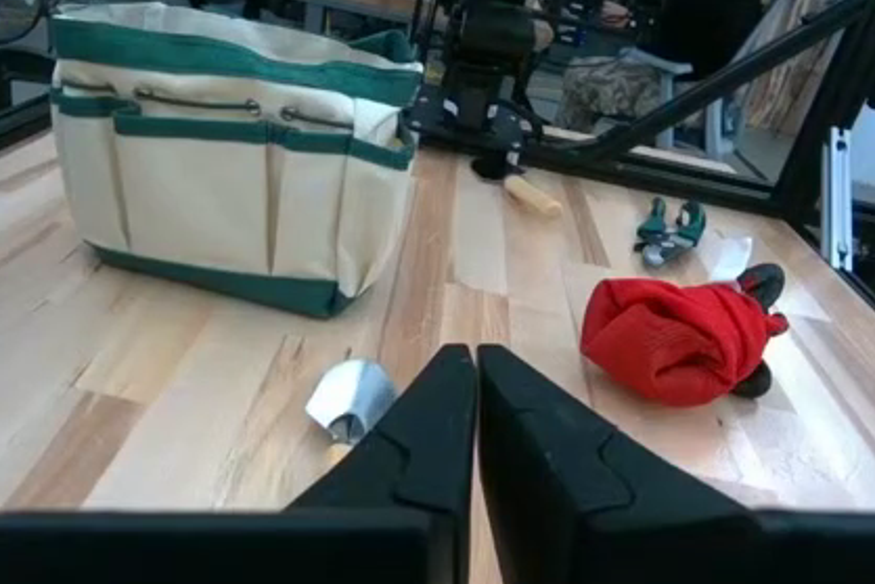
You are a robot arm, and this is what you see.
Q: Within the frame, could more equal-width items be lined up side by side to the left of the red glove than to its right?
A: Yes
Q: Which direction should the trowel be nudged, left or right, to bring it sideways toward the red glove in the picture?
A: Right
